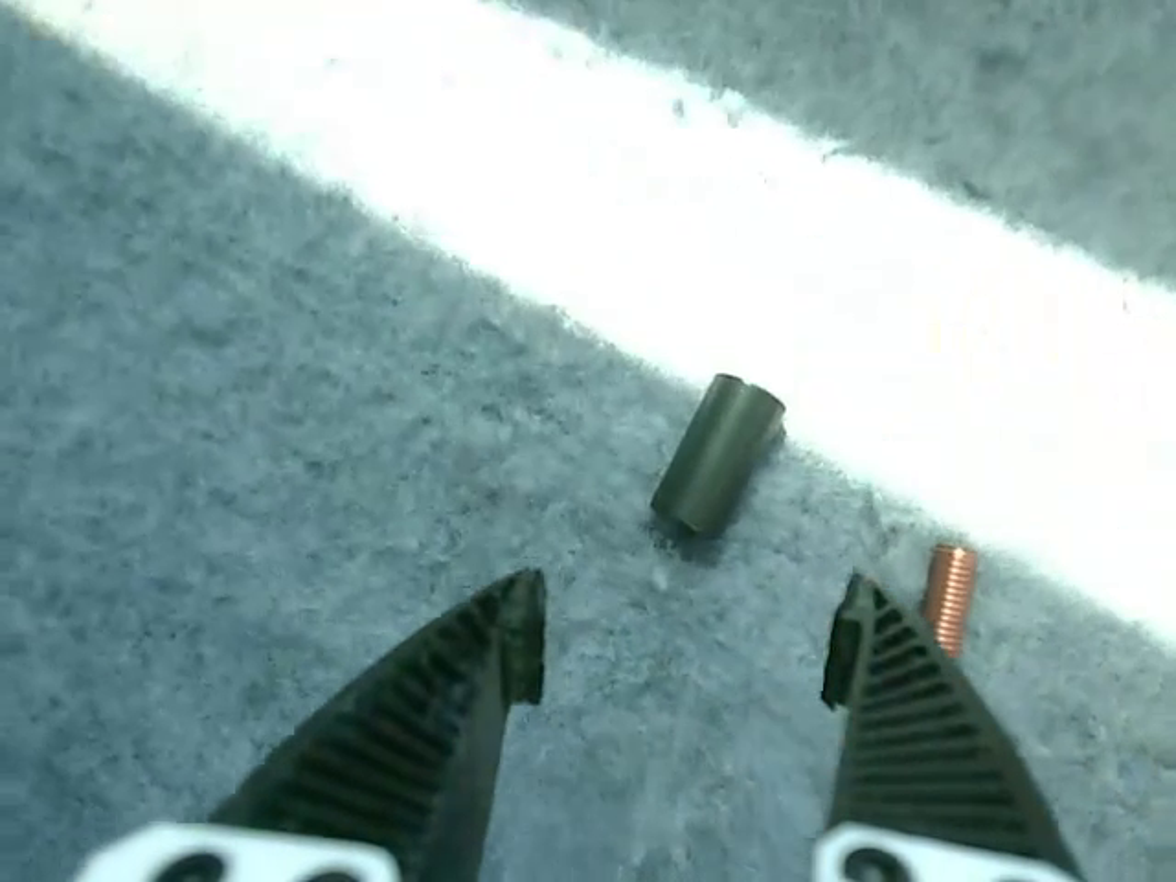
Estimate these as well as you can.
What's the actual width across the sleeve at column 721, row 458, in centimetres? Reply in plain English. The sleeve at column 721, row 458 measures 1.7 centimetres across.
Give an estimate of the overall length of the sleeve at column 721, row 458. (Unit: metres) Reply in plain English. In the real world, the longest dimension of the sleeve at column 721, row 458 is about 0.034 metres.
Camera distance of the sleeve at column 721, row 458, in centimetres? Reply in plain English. The camera sees the sleeve at column 721, row 458 at a depth of 17.7 centimetres.
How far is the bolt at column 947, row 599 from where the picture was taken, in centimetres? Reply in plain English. The bolt at column 947, row 599 appears at a camera distance of 17.8 centimetres.
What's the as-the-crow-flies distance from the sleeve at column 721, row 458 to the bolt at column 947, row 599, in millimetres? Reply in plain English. Going straight from the sleeve at column 721, row 458 to the bolt at column 947, row 599 covers 57 millimetres.
